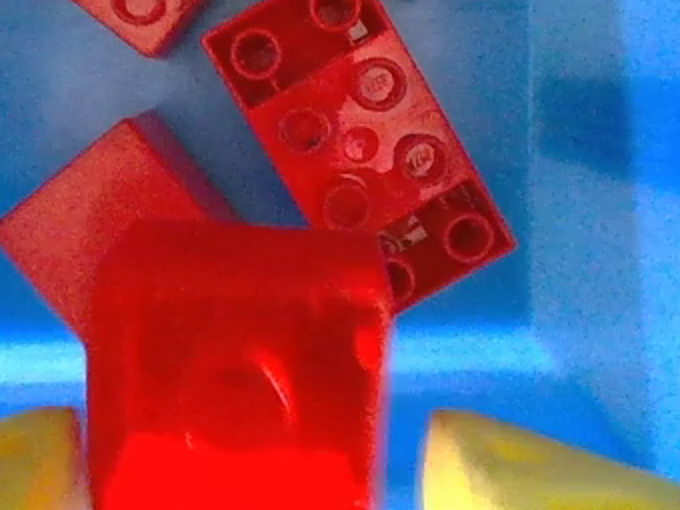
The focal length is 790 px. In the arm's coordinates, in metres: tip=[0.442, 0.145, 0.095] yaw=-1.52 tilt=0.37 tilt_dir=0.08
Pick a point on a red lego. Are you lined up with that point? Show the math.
Red lego: pixel (237, 337)
Where the gripper would land: (255, 447)
Error right in the image ≈ -0.002 m
Error up in the image ≈ 0.018 m
Image right, in the arm's axes = (cos(yaw), sin(yaw)) = (cos(-1.52), sin(-1.52)) = (0.051, -0.999)
Image up, in the arm's axes = (-sin(yaw), cos(yaw)) = (0.999, 0.051)
Move = error right * image right + error up * image up = -0.002 * (0.051, -0.999) + 0.018 * (0.999, 0.051) = (0.018, 0.003) m
New position = tip + move = (0.442, 0.145) + (0.018, 0.003) = (0.460, 0.148) m
Distance to move = sqrt(0.018^2 + 0.003^2) = 0.018 m
Lined up (within 0.02 m)? 0.018 < 0.02, so yes
